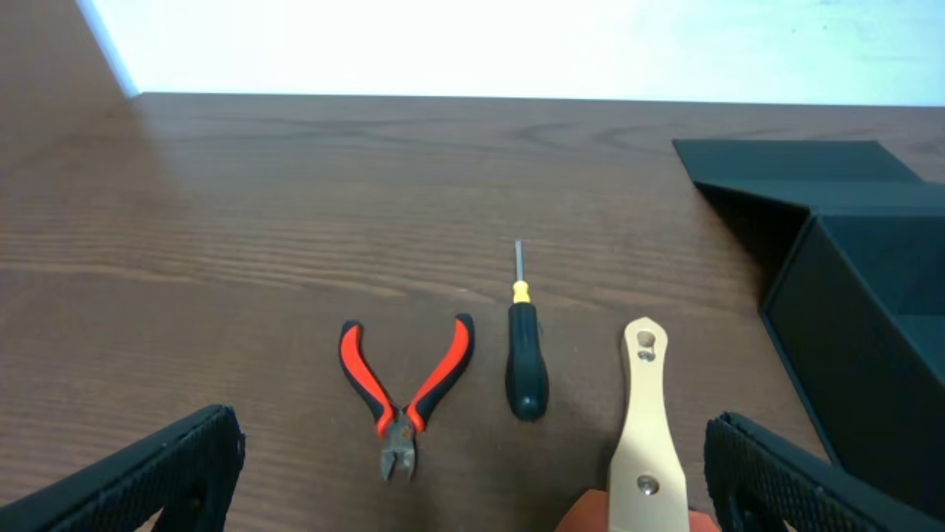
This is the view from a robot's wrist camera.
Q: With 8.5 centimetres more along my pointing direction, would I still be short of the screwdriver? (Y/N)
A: Y
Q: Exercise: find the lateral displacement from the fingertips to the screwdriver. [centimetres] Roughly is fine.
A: 3 right
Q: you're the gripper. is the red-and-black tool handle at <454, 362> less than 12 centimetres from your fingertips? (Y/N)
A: N
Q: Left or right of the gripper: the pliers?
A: left
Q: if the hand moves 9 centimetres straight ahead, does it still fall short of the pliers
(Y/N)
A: Y
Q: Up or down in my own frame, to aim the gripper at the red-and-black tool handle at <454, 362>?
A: down
